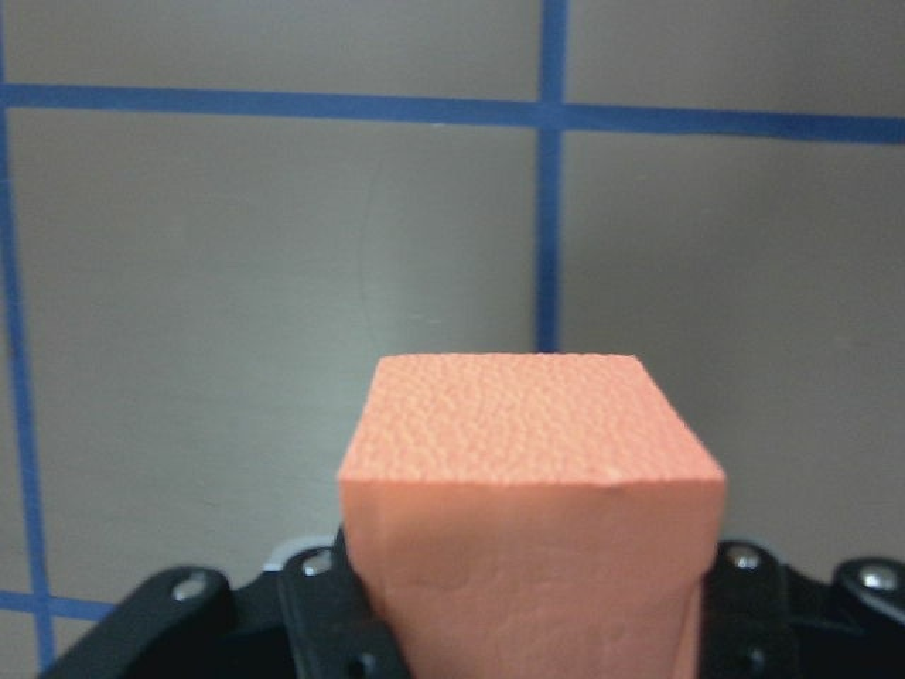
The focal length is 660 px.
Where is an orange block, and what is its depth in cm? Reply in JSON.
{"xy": [532, 501], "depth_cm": 9.7}
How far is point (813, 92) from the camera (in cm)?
23.7
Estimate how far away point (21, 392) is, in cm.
29.7
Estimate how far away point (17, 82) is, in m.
0.28
